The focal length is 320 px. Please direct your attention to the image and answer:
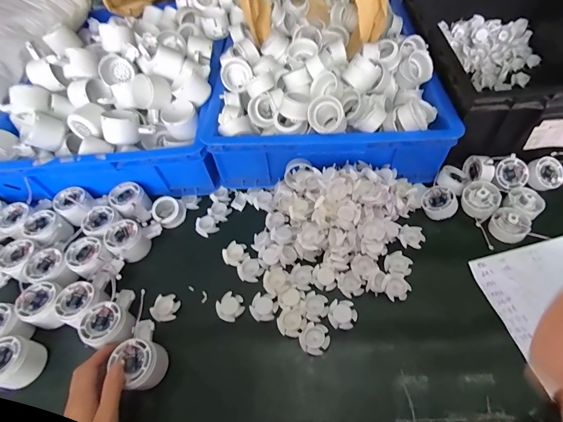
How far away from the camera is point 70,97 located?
612 millimetres

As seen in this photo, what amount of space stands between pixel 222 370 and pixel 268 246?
0.200 m

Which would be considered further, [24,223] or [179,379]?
[24,223]

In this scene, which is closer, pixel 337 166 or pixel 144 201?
pixel 337 166

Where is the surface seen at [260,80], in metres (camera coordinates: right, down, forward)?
(-0.031, -0.211, 0.512)

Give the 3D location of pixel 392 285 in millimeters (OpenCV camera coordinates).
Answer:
(168, 111, 465)

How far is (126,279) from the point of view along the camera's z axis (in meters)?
0.532

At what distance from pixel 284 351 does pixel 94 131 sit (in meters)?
0.489

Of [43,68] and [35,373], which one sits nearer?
[35,373]

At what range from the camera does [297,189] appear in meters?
0.544

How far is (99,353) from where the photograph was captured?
1.394 ft

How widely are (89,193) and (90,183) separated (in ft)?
0.081

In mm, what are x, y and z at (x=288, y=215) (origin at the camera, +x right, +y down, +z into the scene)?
(14, 7, 551)

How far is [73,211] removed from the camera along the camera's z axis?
1.919 feet

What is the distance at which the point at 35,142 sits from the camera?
56.6 cm

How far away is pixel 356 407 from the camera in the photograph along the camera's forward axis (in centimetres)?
46.1

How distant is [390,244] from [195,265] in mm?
325

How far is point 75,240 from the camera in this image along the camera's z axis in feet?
1.763

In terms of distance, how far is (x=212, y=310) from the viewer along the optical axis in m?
0.503

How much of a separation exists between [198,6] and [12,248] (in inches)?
23.86

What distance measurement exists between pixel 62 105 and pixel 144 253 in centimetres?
32.0
